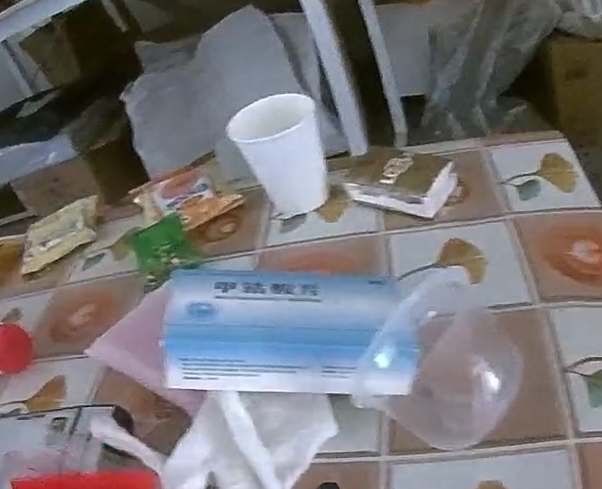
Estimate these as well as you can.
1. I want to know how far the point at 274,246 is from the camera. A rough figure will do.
Approximately 455 mm.
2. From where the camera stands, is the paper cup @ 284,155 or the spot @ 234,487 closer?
The spot @ 234,487.
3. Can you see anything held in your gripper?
No, nothing visibly held
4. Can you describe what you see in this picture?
A table with a leaf-patterned, tiled-look top holds a blue and white box with Chinese writing, a white paper cup, a clear plastic container, small colourful packets and some crumpled white material, with cardboard boxes and plastic sheeting behind it.
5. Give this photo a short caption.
Assorted items on a patterned tabletop
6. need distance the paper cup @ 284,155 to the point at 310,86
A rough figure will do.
Approximately 1130 mm.
